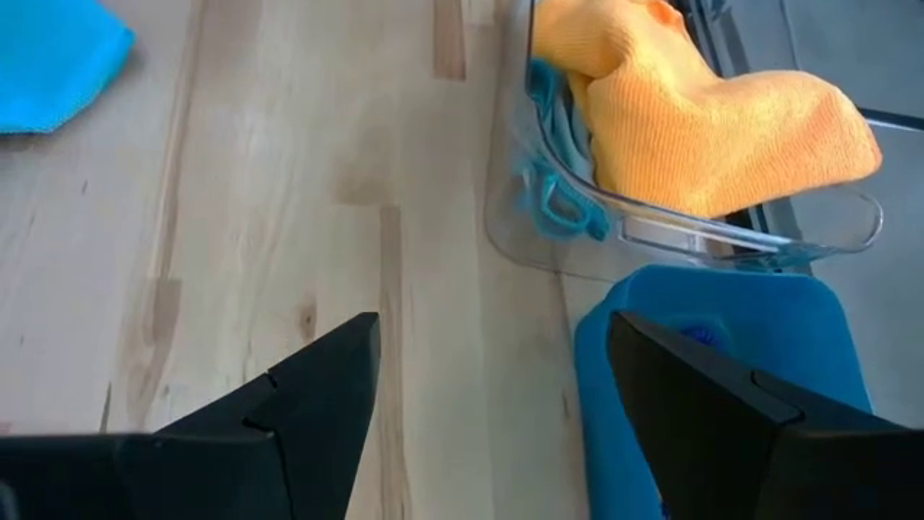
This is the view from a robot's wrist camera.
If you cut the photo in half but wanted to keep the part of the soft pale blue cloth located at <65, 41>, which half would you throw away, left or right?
right
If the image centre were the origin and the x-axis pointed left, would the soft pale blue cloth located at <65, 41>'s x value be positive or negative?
positive
